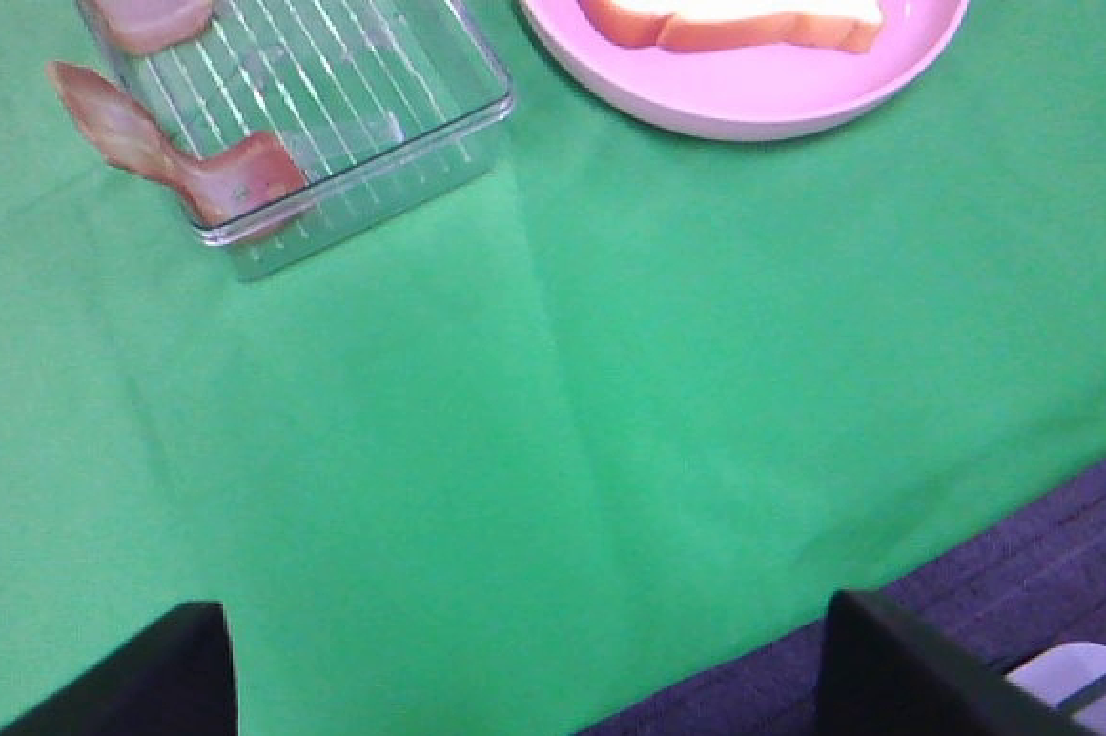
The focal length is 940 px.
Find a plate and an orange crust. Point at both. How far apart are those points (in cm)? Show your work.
Plate: pixel (771, 90), depth ≈ 42.1 cm
Orange crust: pixel (687, 37), depth ≈ 41.7 cm
Difference in the image plane ≈ 4.4 cm
Depth difference = 42.1 - 41.7 = 0.4 cm
Total distance = √(difference in the image plane² + depth difference²) = √(4.4² + 0.4²) = 4.4 cm
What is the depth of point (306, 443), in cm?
36.5
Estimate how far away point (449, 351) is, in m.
0.379
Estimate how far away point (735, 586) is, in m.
0.357
